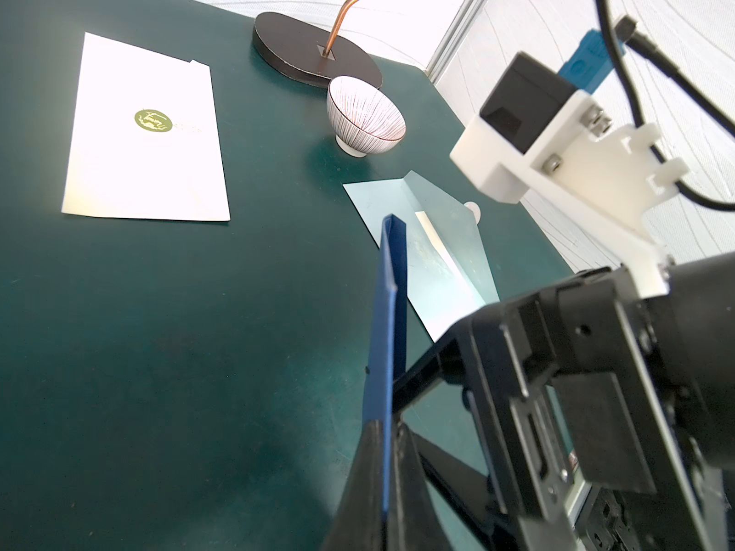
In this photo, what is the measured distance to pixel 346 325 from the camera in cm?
29.2

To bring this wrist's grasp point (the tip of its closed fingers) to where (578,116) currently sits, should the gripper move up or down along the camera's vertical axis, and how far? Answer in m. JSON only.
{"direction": "up", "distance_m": 0.100}

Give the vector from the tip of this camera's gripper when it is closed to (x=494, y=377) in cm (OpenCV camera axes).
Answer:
(3.5, -1.6, 0.4)

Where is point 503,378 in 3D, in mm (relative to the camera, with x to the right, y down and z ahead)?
(44, 31, 98)

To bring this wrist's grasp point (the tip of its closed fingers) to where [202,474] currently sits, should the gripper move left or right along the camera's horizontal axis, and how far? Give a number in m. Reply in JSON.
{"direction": "left", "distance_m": 0.107}

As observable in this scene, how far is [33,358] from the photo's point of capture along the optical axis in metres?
0.194

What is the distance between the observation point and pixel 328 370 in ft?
0.865

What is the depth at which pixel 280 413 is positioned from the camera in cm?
23.4

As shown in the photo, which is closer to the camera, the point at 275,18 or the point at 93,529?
the point at 93,529

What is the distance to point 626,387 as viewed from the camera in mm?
85

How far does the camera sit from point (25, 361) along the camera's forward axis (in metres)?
0.191

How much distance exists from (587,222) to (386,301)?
72mm

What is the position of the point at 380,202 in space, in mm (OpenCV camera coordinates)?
(17, -89, 400)

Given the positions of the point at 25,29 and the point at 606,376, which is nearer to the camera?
the point at 606,376

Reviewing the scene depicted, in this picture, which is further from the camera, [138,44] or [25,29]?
[138,44]

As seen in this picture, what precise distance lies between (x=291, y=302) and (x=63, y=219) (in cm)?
16.9

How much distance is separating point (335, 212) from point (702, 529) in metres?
0.335

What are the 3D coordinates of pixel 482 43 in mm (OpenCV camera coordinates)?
(252, -475, 646)

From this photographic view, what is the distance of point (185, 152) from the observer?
12.18 inches

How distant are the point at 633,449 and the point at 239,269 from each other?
271 mm

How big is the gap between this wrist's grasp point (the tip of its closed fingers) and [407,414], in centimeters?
19.2

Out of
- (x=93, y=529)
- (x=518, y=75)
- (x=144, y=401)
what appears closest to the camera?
(x=518, y=75)

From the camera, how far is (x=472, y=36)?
25.89 inches

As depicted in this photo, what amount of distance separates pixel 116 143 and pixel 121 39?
15.2cm

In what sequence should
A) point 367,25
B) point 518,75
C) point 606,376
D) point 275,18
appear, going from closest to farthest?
point 606,376, point 518,75, point 275,18, point 367,25

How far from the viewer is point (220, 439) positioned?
212mm

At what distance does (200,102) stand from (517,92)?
0.359 metres
